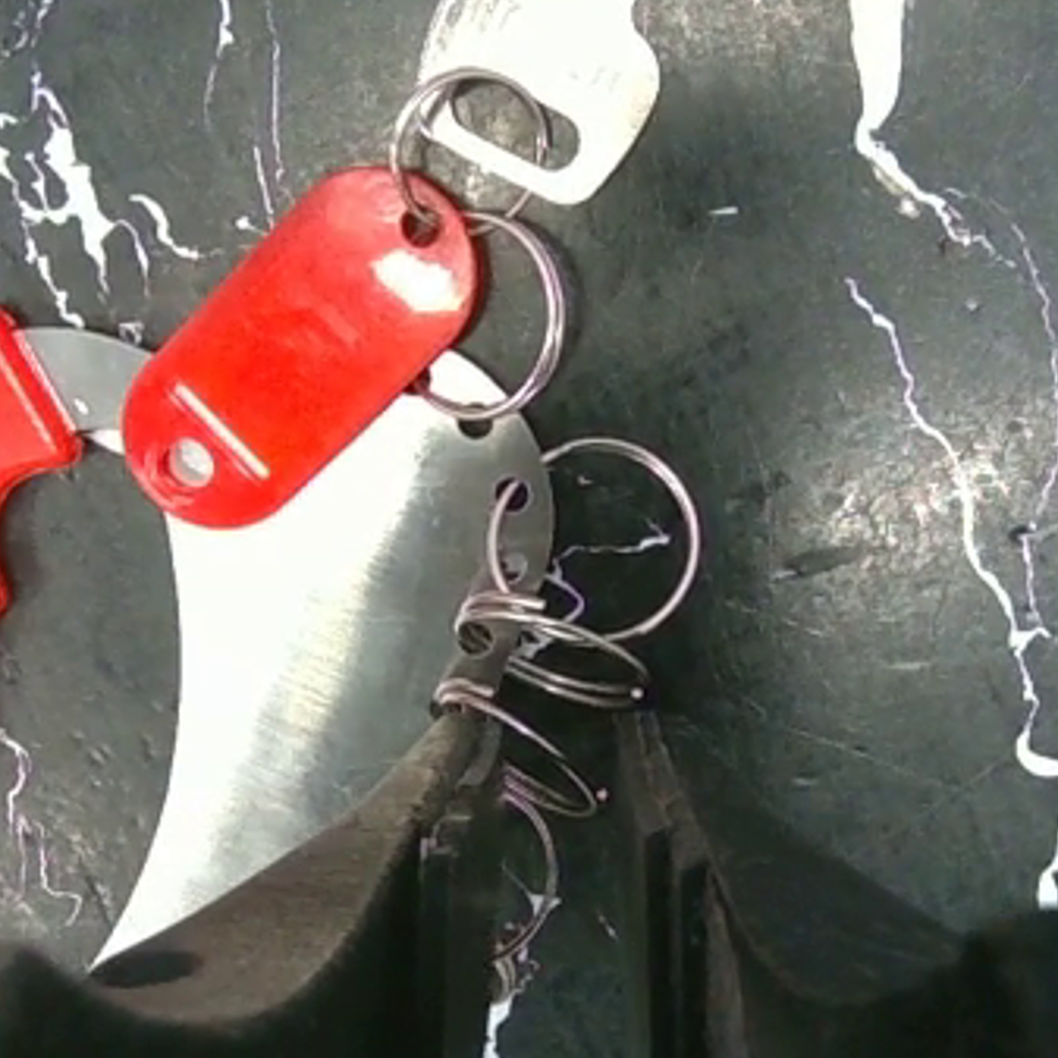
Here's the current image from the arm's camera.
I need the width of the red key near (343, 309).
Approximately 0.022 m
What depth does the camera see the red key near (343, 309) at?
Approximately 0.135 m
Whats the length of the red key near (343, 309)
Approximately 0.048 m
